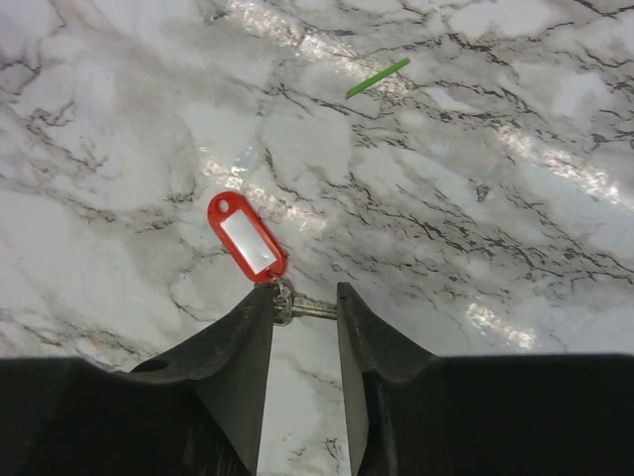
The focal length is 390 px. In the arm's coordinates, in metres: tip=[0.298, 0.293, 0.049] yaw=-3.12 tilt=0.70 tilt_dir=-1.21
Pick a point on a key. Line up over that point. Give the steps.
Key: at (315, 310)
Going straight down, the gripper lands at: (325, 267)
Error right in the image ≈ -0.005 m
Error up in the image ≈ -0.022 m
Image right, in the arm's axes = (cos(yaw), sin(yaw)) = (cos(-3.12), sin(-3.12)) = (-1.000, -0.022)
Image up, in the arm's axes = (-sin(yaw), cos(yaw)) = (0.022, -1.000)
Move = error right × image right + error up × image up = -0.005 × (-1.000, -0.022) + (-0.022) × (0.022, -1.000) = (0.005, 0.022) m
Target = tip + move = (0.298, 0.293) + (0.005, 0.022) = (0.303, 0.315) m
Distance to move = √(0.005² + 0.022²) = 0.023 m
Lined up to begin with (within 0.02 m)? 0.023 ≥ 0.02, so no
